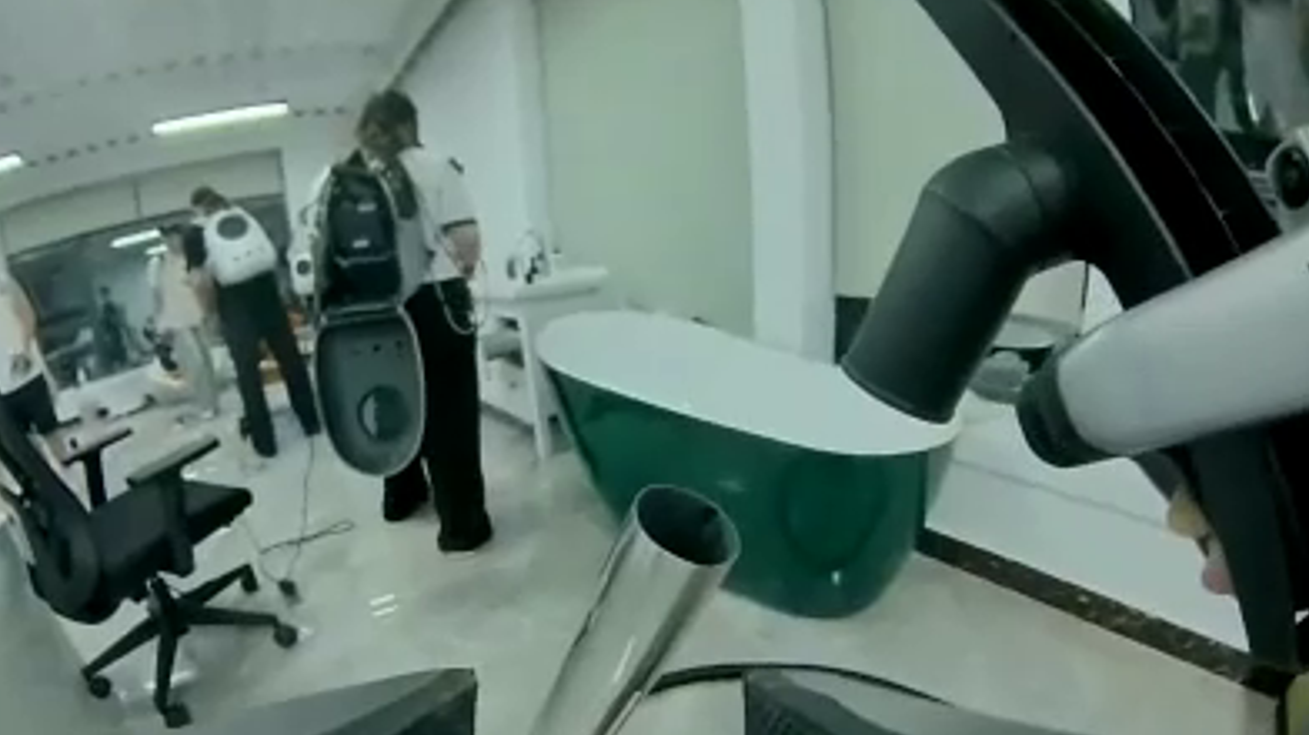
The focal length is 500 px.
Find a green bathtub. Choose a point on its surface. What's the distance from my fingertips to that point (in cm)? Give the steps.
Where the fingertips would meet: pixel (649, 655), depth: about 11.0 cm
Green bathtub: pixel (756, 459), depth: about 108.0 cm
Ahead = object depth - fingertip depth = 108.0 - 11.0 = 97.0 cm
Right of the fingertips: about 30.2 cm
Down from the fingertips: about 2.4 cm
Straight-line distance = sqrt(ahead^2 + right^2 + down^2) = sqrt(97.0^2 + 30.2^2 + 2.4^2) = 101.6 cm
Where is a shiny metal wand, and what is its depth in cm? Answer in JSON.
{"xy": [592, 686], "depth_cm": 15.1}
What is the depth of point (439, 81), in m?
3.178
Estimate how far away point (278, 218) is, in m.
4.251
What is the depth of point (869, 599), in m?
1.213
